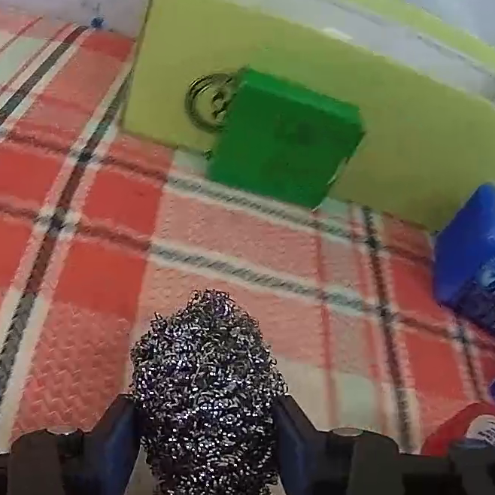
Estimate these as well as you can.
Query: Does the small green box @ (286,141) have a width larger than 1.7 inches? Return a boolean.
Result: True
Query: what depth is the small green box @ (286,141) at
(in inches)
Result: 10.3 inches
